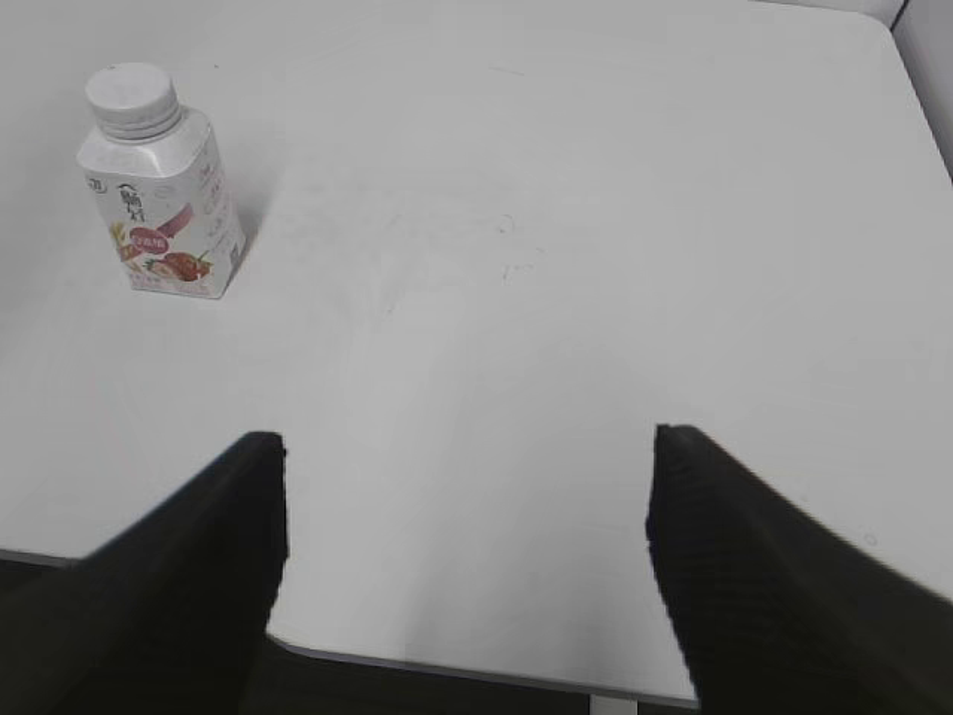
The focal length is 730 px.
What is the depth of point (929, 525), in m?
0.373
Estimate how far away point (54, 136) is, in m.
0.512
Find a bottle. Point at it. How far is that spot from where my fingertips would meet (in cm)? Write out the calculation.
Where the fingertips would meet: pixel (472, 483), depth: about 12.1 cm
Bottle: pixel (161, 201), depth: about 37.4 cm
Forward = object depth - fingertip depth = 37.4 - 12.1 = 25.3 cm
Right of the fingertips: about -16.1 cm
Down from the fingertips: about -9.1 cm
Distance = sqrt(forward^2 + right^2 + down^2) = sqrt(25.3^2 + (-16.1)^2 + (-9.1)^2) = 31.3 cm
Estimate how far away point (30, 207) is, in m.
0.471
